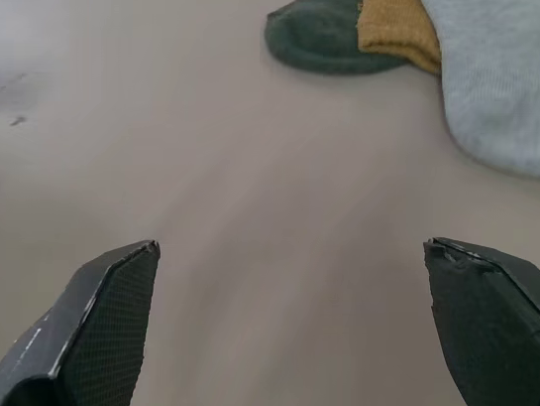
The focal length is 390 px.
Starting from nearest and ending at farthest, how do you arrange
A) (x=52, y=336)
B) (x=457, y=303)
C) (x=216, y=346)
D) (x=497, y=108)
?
1. (x=52, y=336)
2. (x=457, y=303)
3. (x=216, y=346)
4. (x=497, y=108)

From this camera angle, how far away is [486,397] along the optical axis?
71mm

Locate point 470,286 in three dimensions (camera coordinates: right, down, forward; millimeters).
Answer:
(40, 17, 78)

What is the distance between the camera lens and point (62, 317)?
6.1 cm

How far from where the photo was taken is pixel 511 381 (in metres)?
0.07

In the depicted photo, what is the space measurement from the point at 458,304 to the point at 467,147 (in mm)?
122

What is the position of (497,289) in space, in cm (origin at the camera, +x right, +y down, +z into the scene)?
(4.0, 1.5, 7.0)

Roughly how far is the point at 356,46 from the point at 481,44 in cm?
6.2

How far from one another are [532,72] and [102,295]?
209 millimetres

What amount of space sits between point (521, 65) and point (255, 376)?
0.611ft

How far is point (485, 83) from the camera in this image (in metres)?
0.19

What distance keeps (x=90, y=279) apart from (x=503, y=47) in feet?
0.70

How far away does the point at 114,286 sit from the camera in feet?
0.23

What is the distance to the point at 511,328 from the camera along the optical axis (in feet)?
0.21

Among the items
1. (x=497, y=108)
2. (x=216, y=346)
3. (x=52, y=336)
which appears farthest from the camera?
(x=497, y=108)

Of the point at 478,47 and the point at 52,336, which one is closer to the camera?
the point at 52,336

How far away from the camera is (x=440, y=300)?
91 millimetres

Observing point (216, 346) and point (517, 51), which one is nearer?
point (216, 346)

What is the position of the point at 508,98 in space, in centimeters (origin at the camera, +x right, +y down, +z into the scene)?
(11.0, -4.8, 18.5)

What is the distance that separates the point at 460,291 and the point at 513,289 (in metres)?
0.01

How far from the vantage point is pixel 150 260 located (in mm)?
96

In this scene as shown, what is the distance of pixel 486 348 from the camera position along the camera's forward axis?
0.237 ft

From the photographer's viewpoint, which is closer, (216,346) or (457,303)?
(457,303)
